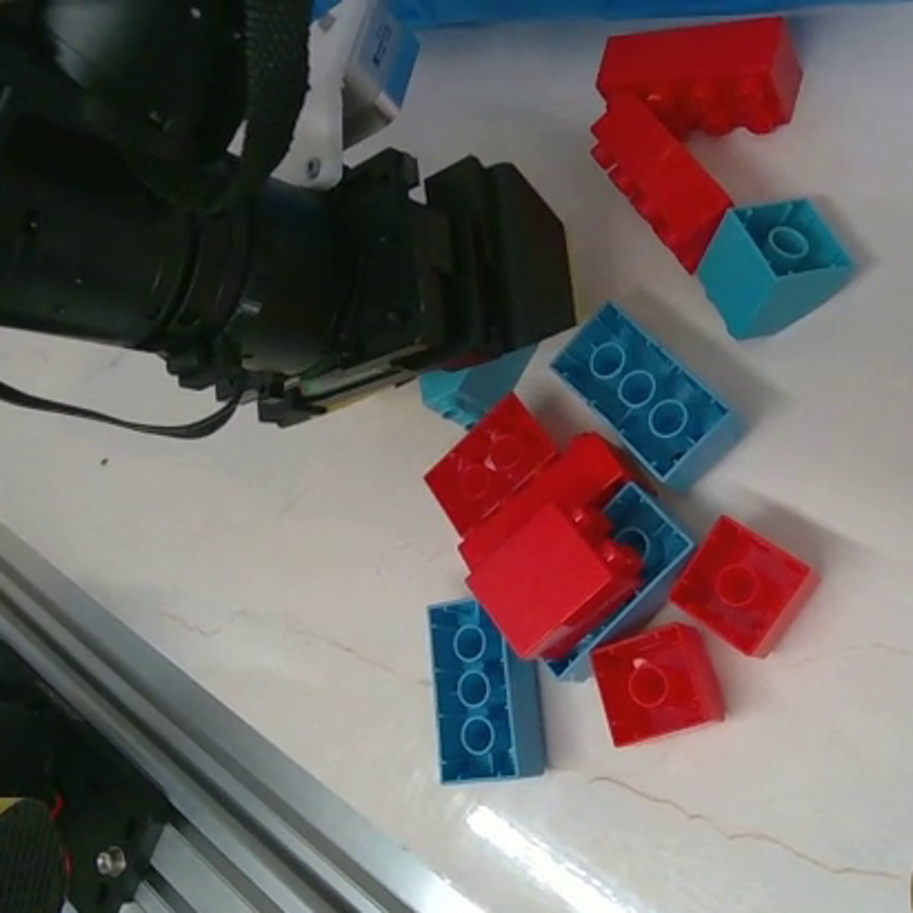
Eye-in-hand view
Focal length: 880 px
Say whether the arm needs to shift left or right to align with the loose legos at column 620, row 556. Right.
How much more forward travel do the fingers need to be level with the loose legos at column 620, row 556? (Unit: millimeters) 159 mm.
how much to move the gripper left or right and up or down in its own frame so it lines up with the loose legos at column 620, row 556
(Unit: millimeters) Right by 41 mm / down by 50 mm.
